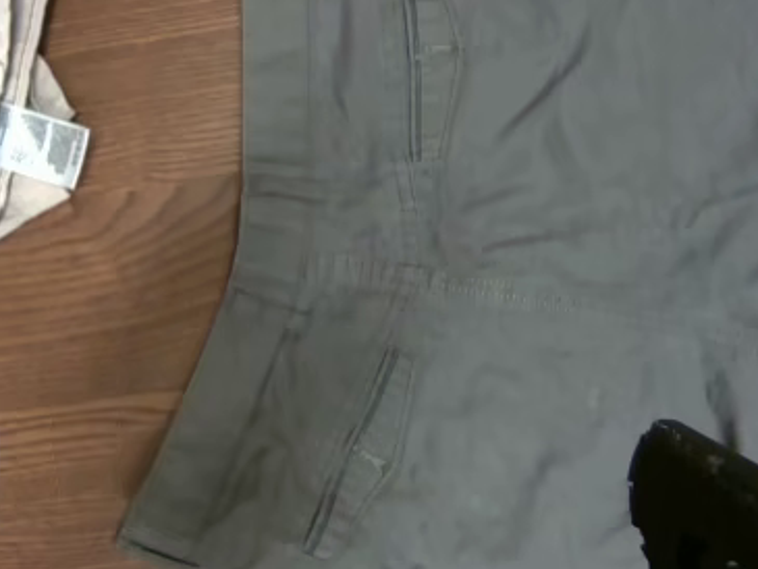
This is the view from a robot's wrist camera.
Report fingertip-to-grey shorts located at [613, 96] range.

About 37.4 cm from the grey shorts located at [613, 96].

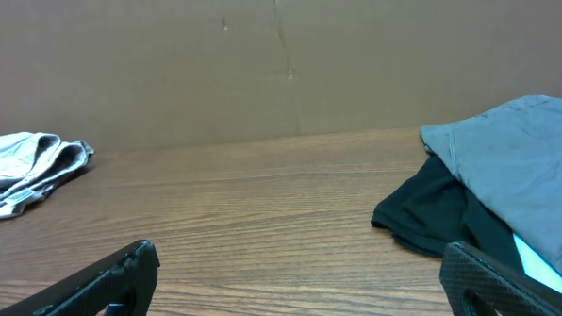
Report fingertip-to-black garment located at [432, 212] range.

About 29.9 cm from the black garment.

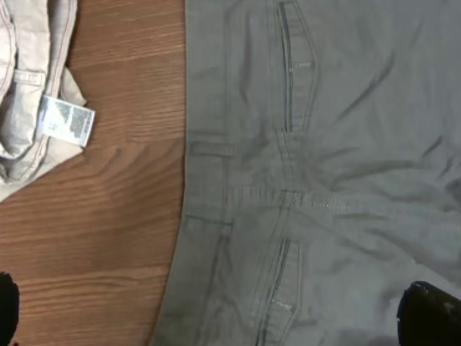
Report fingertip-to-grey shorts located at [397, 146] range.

About 35.9 cm from the grey shorts located at [397, 146].

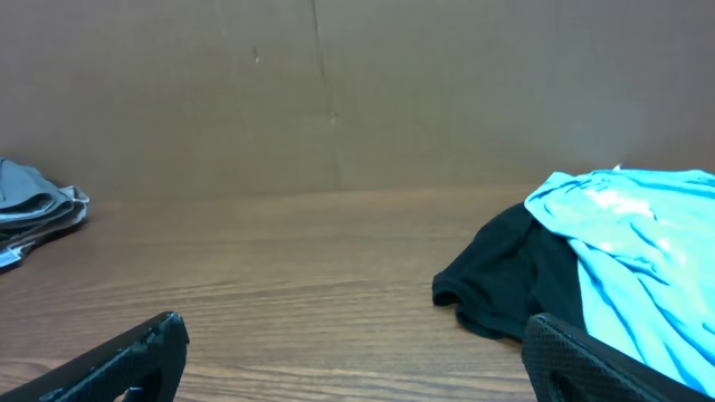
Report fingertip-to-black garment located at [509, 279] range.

About 30.6 cm from the black garment.

